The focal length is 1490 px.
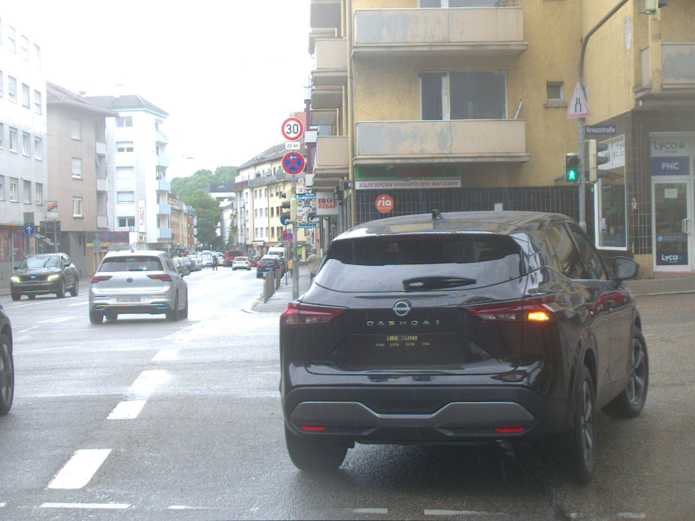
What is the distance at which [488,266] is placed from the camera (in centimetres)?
816

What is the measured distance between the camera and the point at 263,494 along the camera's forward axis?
848cm

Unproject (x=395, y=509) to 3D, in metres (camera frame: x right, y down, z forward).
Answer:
(0.26, 1.34, 8.08)

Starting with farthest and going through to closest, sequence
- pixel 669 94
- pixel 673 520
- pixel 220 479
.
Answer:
pixel 669 94 > pixel 220 479 > pixel 673 520

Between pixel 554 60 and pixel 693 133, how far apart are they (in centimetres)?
664

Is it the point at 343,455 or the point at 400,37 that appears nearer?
the point at 343,455

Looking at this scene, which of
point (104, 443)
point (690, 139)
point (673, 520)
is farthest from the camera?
point (690, 139)

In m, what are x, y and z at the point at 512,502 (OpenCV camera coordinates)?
(0.89, 1.29, 8.03)

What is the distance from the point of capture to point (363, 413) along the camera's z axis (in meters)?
8.22

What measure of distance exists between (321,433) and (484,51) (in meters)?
31.0

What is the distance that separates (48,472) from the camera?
9472mm

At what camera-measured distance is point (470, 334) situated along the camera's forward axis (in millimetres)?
8042

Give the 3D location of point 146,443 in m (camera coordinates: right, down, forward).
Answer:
(-1.44, 1.31, 10.68)

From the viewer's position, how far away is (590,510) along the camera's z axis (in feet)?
26.6

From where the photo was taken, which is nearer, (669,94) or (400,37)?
(669,94)

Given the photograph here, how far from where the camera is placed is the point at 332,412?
8273 millimetres

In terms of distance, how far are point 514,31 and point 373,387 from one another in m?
31.1

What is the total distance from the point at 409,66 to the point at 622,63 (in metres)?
6.01

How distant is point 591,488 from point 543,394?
66 centimetres

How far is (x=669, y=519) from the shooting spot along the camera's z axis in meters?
7.94

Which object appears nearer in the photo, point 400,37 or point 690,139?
point 690,139

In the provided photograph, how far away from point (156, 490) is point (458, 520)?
75.6 inches

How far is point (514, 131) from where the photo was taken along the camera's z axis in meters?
38.4
